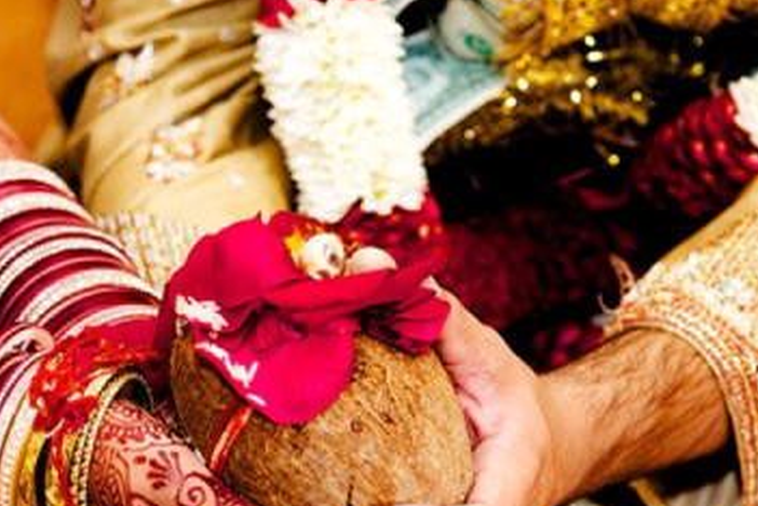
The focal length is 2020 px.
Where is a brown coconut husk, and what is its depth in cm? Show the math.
Pixel: (337, 444)
Edges: (188, 437), (469, 450)
Span in pixels = sqrt((469 - 188)^2 + (450 - 437)^2) = 281 px
Actual span ≈ 9.4 cm
Distance = focal length * actual span / span in pixels = 2020 * 9.4 / 281 = 67.6 cm
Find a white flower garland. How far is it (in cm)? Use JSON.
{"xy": [342, 107], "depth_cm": 87.6}
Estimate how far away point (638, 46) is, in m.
0.959
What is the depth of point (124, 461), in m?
0.691
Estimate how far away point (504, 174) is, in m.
0.977
